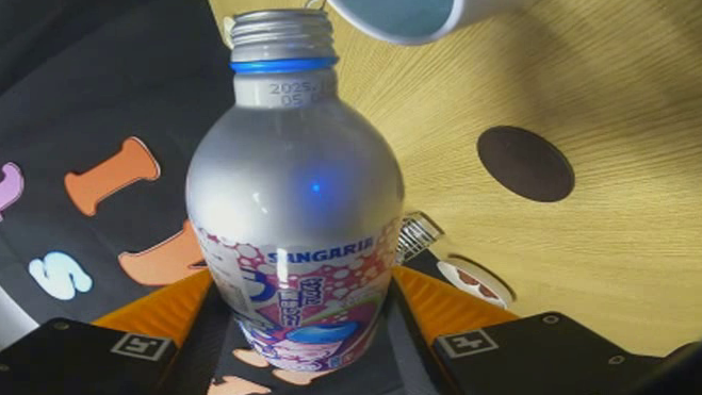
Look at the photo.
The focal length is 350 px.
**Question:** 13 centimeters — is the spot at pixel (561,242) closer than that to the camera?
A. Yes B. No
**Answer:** B. No

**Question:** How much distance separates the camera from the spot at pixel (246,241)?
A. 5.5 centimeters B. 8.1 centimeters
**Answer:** B. 8.1 centimeters

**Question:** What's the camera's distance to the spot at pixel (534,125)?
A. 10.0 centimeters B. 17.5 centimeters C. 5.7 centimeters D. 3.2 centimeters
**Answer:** B. 17.5 centimeters

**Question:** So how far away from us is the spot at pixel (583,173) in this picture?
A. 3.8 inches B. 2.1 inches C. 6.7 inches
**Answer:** C. 6.7 inches

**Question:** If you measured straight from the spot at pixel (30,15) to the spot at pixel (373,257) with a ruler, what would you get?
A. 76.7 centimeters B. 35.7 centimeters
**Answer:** A. 76.7 centimeters

